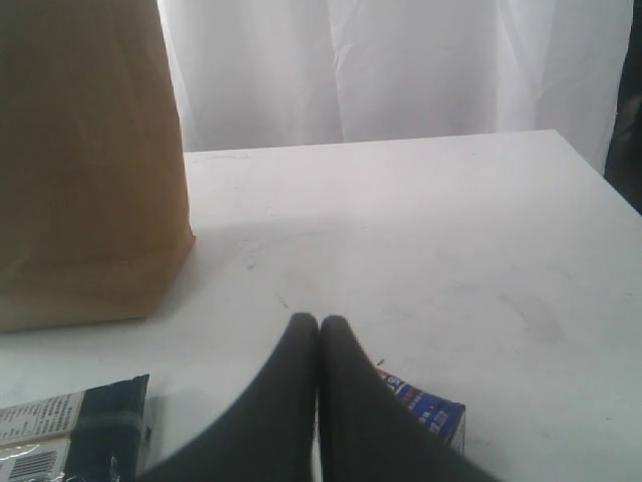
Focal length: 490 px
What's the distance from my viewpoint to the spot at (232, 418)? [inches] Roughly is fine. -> 3 in
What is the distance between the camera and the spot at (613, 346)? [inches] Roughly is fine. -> 13 in
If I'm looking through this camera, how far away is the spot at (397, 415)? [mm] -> 77 mm
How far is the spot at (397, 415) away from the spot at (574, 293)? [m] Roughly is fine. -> 0.35 m
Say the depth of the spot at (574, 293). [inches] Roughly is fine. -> 15 in
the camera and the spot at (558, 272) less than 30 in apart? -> yes
